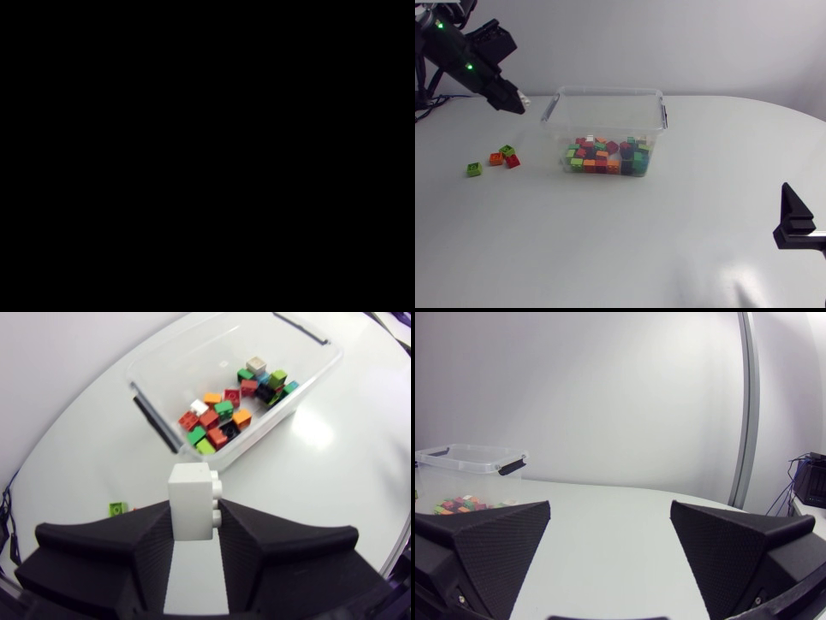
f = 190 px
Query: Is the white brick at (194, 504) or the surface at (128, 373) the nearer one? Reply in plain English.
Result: The white brick at (194, 504) is nearer.
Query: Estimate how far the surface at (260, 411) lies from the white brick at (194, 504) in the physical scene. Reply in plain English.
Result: Approximately 32.6 centimetres.
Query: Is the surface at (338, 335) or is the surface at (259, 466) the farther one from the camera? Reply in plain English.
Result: The surface at (338, 335).
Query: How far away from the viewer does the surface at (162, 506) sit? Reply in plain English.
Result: 8.8 centimetres or so.
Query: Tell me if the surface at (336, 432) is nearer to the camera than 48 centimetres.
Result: yes
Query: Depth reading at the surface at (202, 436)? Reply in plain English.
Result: The depth is 33.6 centimetres.
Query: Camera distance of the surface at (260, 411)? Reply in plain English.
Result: 37.0 centimetres or so.
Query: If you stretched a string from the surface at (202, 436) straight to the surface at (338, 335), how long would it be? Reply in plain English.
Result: About 58.4 centimetres.
